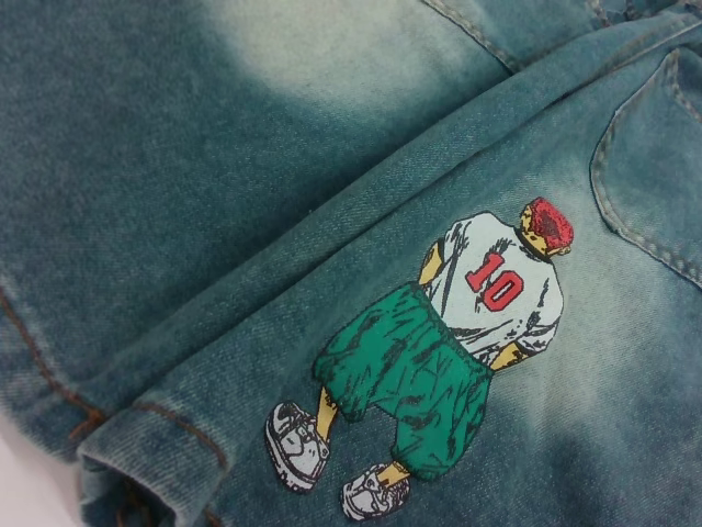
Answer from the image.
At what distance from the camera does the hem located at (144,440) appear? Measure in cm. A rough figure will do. 15
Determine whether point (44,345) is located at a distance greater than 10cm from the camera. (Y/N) Y
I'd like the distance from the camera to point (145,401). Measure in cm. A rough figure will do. 15
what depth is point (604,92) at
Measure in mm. 296
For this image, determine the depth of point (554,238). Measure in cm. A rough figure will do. 27
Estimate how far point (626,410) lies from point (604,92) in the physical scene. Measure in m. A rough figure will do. 0.14
